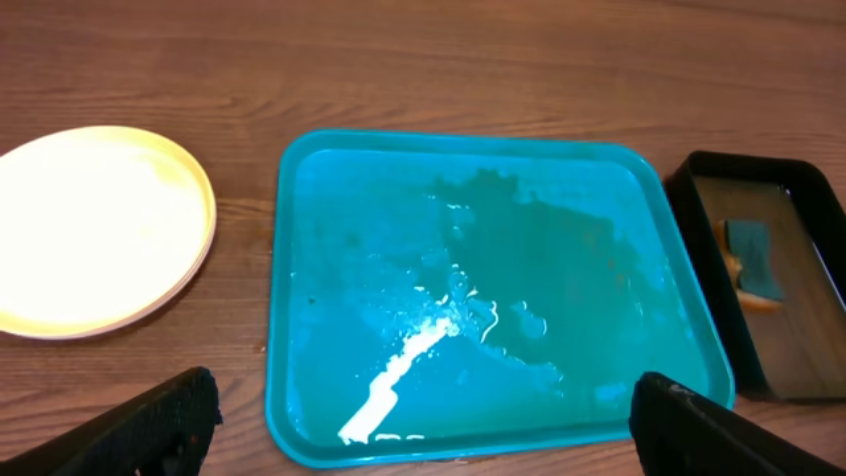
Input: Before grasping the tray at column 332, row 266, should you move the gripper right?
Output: No
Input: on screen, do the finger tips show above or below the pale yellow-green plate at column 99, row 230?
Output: In the photo, the finger tips are below the pale yellow-green plate at column 99, row 230.
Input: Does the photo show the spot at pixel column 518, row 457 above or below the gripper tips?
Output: The spot at pixel column 518, row 457 appears below the gripper tips in the photo.
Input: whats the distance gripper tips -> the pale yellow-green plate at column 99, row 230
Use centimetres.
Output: My estimate: 37.5 centimetres.
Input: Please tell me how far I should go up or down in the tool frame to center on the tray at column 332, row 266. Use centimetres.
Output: For the arm to point straight at the tray at column 332, row 266, its up/down shift in gripper coordinates is 11.7 centimetres down.
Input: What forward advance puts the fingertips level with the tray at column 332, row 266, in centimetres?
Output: I'd say 26.0 centimetres.
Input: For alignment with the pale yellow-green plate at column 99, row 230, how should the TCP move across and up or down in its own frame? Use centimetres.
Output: Go 27.0 centimetres to the left and 7.7 centimetres down.
